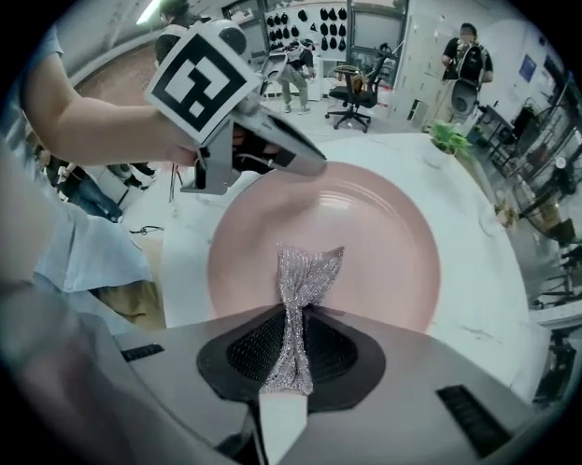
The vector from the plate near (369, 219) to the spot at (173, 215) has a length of 31.7 cm.
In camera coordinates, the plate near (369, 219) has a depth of 16.7 cm.
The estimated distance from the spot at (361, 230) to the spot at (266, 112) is 18.0 cm.
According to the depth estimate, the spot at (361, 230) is 16.4 cm from the camera.
